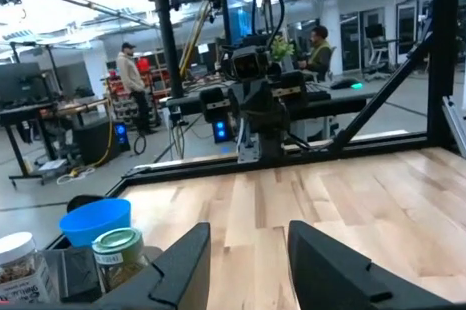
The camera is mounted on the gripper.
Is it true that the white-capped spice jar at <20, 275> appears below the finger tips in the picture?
yes

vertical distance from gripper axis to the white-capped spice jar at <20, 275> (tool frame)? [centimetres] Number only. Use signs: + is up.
-14.4

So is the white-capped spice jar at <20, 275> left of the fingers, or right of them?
left

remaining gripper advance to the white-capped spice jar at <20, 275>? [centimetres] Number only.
16.9

